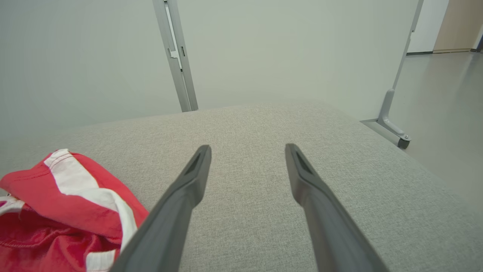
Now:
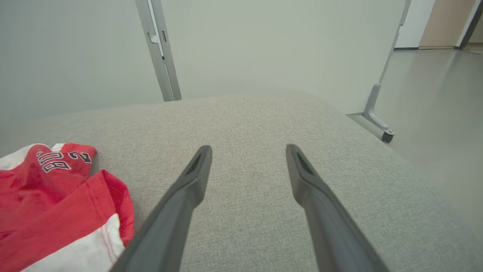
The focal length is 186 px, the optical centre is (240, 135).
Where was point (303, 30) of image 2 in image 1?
[314, 40]
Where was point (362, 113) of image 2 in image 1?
[376, 119]
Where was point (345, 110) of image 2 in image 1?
[359, 117]
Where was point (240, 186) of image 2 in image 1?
[261, 187]
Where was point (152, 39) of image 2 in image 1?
[172, 54]
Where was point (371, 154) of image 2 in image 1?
[385, 158]
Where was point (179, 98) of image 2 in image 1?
[196, 108]
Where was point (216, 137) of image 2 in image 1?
[235, 144]
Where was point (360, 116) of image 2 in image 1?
[374, 122]
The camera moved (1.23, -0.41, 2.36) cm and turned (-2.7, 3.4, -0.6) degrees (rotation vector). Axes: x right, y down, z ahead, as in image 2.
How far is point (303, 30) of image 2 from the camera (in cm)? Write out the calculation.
Match in image 1: (314, 40)
Lens distortion: small
Without the rotation = (314, 40) rotated by (2.7, -3.4, 0.6) degrees = (304, 32)
Parallax in y = 32 − 30 = 2 px, too small to triangulate
Depth by eye ≈ 73.3 cm
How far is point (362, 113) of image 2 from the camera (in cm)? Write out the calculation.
Match in image 1: (376, 119)
Lens distortion: small
Without the rotation = (376, 119) rotated by (2.7, -3.4, 0.6) degrees = (361, 112)
Parallax in x = 361 − 362 = -1 px, too small to triangulate
Depth by eye ≈ 102.6 cm
